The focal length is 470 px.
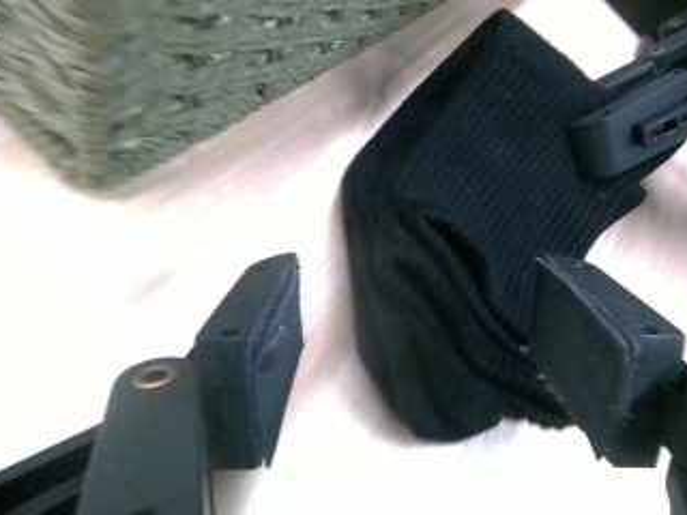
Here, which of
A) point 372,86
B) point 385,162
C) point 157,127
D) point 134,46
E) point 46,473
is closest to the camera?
point 46,473

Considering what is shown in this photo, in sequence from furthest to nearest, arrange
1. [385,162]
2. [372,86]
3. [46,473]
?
[372,86] > [385,162] > [46,473]

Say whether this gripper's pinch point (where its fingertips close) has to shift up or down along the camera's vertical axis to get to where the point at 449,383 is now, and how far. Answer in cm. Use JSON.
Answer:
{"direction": "down", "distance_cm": 2.7}

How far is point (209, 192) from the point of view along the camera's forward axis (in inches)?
5.20

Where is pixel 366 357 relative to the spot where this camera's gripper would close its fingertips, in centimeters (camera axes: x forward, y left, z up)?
(1.8, 1.1, -2.1)

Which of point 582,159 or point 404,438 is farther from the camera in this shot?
point 582,159

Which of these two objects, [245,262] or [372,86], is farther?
[372,86]

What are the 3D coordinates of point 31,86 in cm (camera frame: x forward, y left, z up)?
(9.9, 6.4, 3.5)

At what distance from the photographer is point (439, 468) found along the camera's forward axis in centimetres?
12.7

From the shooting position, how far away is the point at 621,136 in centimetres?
14.8

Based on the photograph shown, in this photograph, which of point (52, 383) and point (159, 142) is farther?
point (159, 142)

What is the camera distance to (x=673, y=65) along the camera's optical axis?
0.172 meters

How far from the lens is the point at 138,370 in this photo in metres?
0.070

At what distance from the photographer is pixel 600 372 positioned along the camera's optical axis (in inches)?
2.85

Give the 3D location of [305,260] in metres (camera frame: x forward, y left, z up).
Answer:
(0.136, 0.011, -0.001)

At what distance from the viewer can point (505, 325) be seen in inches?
5.39

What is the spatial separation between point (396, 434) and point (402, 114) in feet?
0.330

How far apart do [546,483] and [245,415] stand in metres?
0.114

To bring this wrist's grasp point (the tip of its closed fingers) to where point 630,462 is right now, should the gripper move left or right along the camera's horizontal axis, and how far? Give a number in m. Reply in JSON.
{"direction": "right", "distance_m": 0.028}

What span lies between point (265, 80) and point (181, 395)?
100 mm

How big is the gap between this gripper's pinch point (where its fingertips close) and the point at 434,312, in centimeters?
2.1

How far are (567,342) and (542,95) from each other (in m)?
0.099

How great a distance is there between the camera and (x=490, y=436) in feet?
0.455

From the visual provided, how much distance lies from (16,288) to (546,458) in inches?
5.96

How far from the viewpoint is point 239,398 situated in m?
0.070

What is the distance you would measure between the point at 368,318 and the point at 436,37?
0.151m

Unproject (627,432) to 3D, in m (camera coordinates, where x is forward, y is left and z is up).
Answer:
(0.068, -0.044, -0.027)
